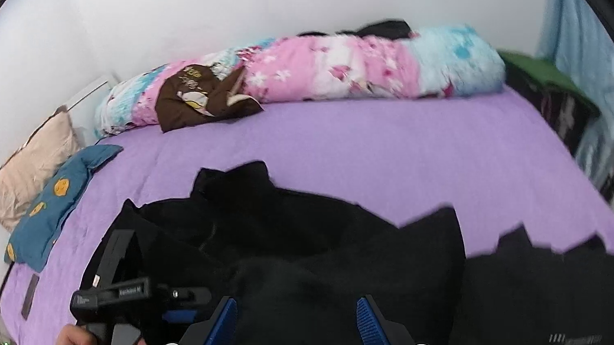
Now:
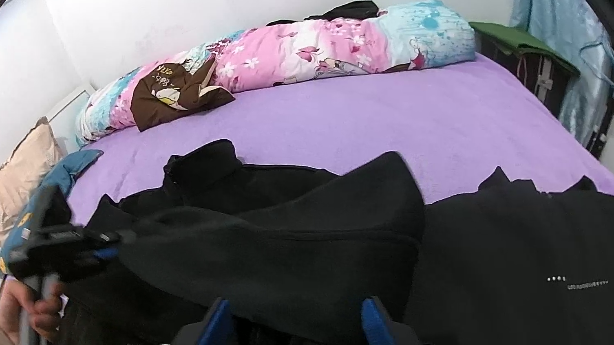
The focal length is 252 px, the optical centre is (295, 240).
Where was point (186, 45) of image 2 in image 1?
[215, 45]
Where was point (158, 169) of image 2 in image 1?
[182, 177]
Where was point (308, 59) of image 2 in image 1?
[340, 78]
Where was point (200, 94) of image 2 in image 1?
[229, 102]
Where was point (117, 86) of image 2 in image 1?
[141, 82]
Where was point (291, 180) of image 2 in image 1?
[326, 212]
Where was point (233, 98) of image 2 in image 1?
[261, 109]
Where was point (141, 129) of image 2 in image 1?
[164, 130]
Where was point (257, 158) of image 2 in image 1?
[286, 179]
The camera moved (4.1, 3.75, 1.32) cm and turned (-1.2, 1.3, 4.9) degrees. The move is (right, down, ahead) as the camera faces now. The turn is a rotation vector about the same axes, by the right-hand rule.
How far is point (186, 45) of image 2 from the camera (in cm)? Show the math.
Match in image 1: (215, 45)
Lens distortion: too large to triangulate
Estimated depth: about 90.4 cm
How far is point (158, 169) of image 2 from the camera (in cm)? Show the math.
Match in image 1: (182, 177)
Lens distortion: too large to triangulate
Estimated depth: about 57.4 cm
